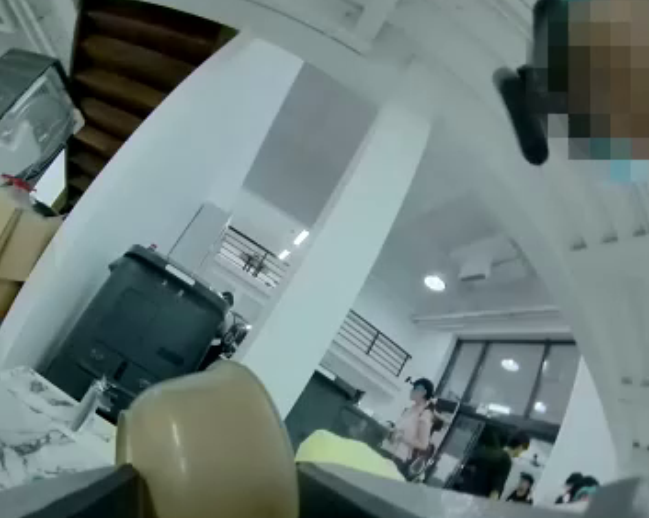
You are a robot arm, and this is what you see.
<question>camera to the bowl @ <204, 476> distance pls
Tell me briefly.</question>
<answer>It's roughly 0.07 meters from the lens.</answer>
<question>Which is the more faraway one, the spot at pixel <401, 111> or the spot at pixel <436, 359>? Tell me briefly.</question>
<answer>I think the spot at pixel <436, 359>.</answer>
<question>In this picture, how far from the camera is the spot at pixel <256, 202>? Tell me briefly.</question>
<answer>Estimated at 5.96 meters.</answer>
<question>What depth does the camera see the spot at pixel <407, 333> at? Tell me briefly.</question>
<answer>I'd say 6.94 meters.</answer>
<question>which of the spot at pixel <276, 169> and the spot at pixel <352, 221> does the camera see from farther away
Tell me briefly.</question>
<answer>The spot at pixel <276, 169> is more distant.</answer>
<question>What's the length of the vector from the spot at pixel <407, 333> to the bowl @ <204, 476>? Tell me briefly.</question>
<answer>Just about 7.37 meters.</answer>
